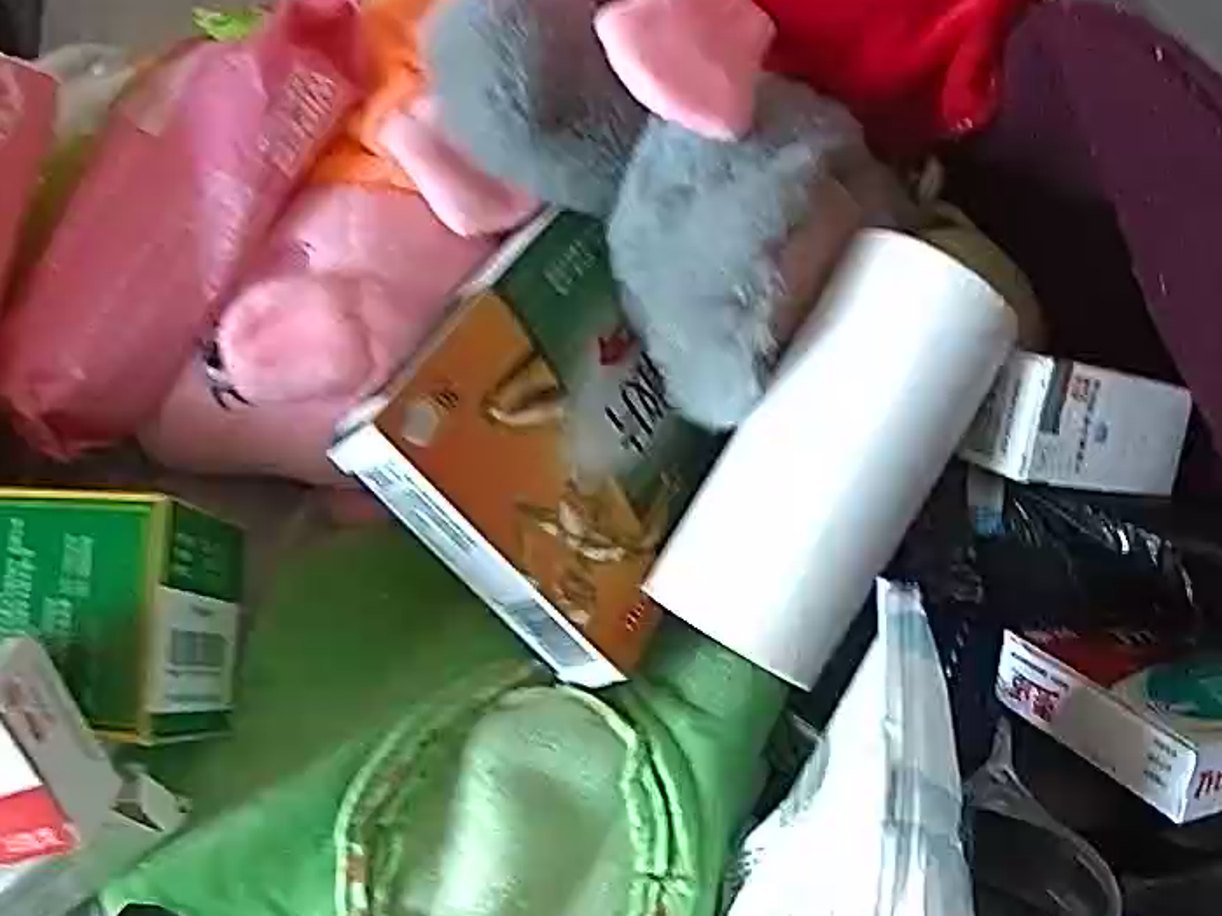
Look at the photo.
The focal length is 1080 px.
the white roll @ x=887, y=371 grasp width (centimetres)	4.2
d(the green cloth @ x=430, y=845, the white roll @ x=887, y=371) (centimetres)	15.1
